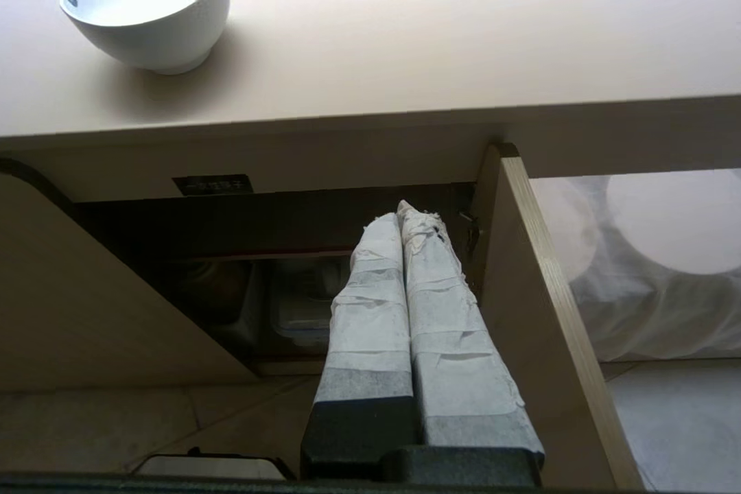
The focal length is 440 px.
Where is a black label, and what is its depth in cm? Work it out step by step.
Location: (212, 184)
Edge pixels: (176, 186), (250, 184)
Size in the image = √((250 - 176)² + (186 - 184)²) = 74 px
True size ≈ 6.4 cm
Distance from the camera = focal length · true size / size in the image = 440 · 6.4 / 74 = 38.1 cm
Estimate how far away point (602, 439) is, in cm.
24.7
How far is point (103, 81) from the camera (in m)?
0.326
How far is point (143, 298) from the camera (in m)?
0.568
